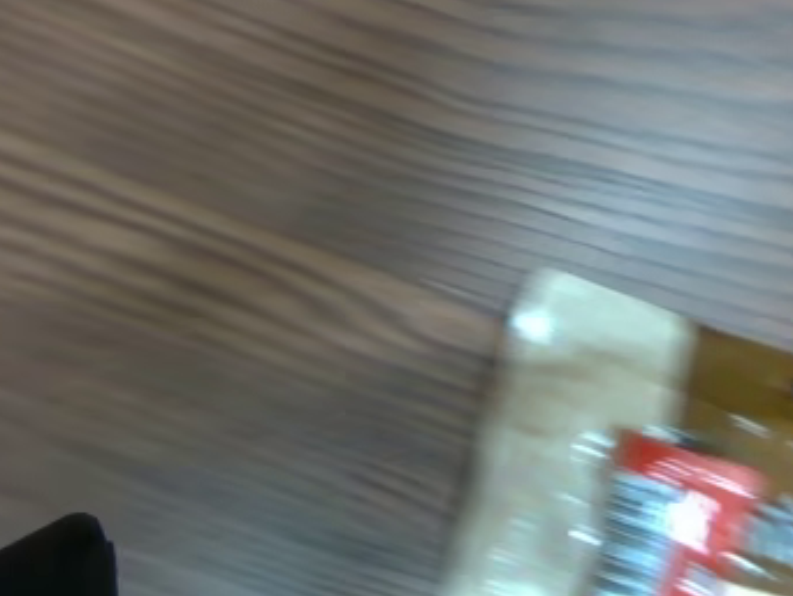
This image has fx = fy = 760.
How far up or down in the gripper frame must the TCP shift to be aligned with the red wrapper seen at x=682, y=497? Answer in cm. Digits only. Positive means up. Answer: -5.1
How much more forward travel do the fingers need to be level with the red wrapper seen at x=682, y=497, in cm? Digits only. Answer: 6.9
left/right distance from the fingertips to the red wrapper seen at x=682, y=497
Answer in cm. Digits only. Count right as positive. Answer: 4.5
